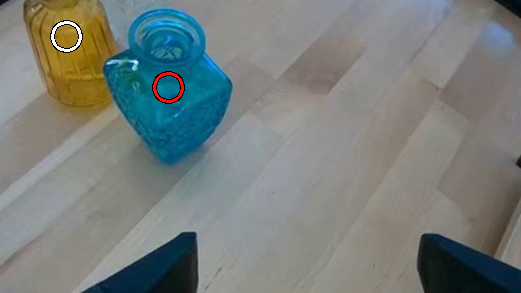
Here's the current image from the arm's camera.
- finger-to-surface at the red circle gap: 19.3 cm
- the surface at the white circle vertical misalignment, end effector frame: 5.0 cm up
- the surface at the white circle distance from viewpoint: 29.2 cm
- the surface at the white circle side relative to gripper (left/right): Left
